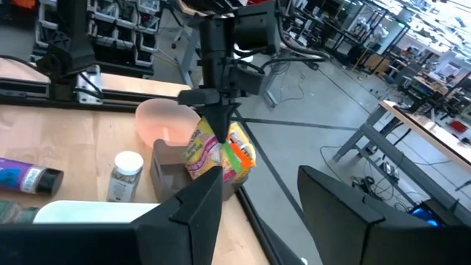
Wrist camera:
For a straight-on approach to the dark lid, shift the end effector 32.2 cm to the left and 15.8 cm down.
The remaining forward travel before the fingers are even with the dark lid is 23.9 cm.
